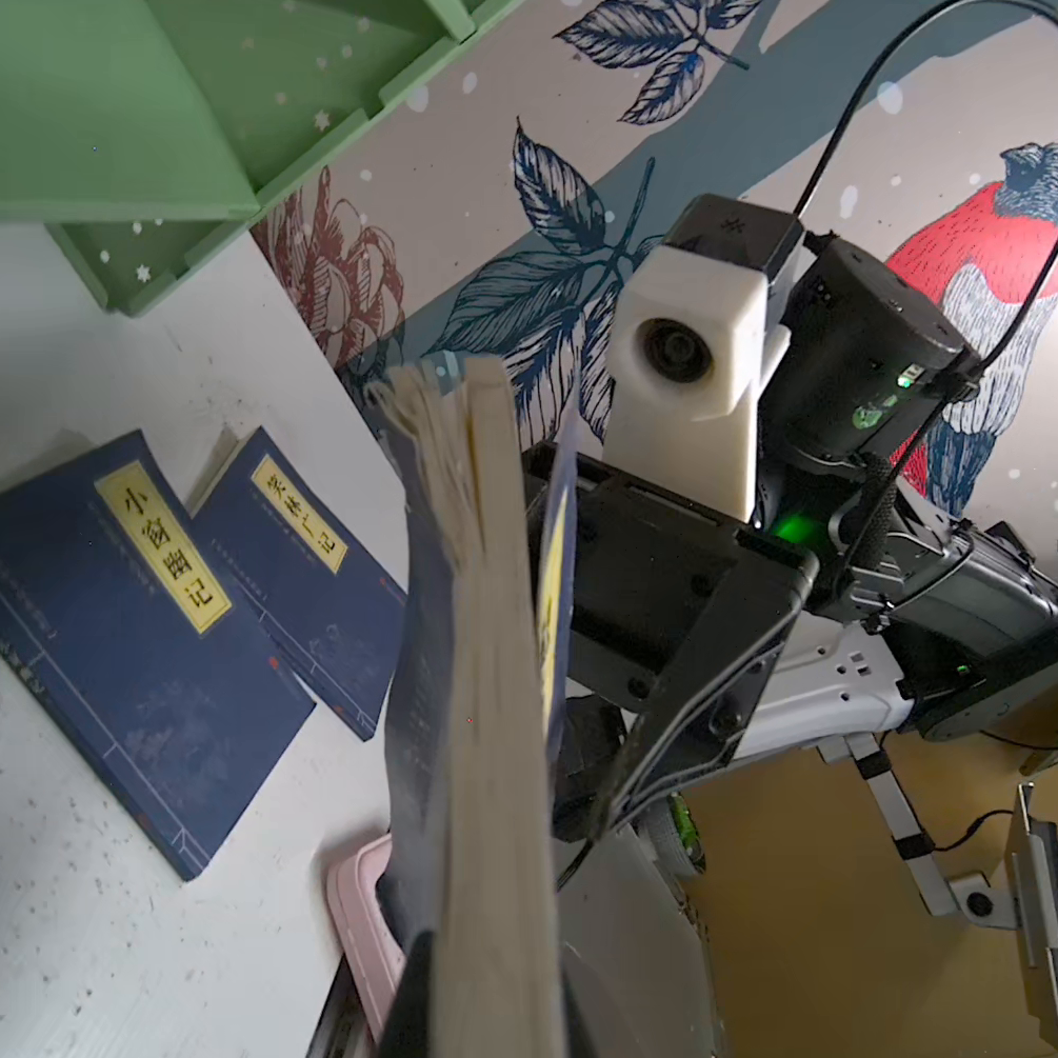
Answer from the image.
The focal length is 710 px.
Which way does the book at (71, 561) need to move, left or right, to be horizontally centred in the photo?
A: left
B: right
B: right
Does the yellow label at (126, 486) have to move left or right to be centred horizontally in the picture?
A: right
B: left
A: right
